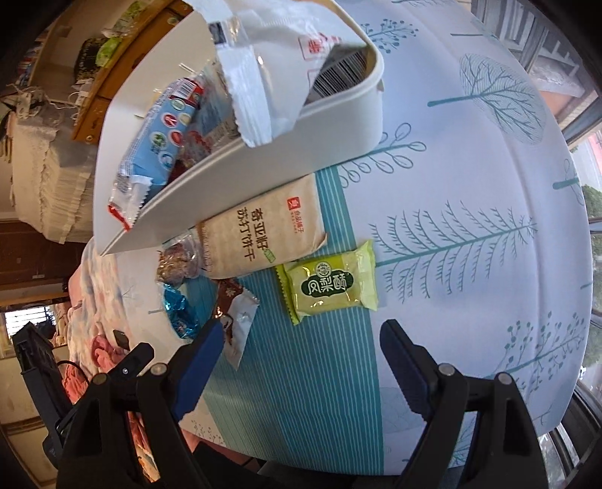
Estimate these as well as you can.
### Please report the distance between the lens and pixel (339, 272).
155 mm

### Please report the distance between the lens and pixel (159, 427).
44 mm

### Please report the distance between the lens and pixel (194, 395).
73 mm

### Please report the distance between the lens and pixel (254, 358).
210 mm

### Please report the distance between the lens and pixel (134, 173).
110 mm

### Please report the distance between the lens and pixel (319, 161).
147 mm

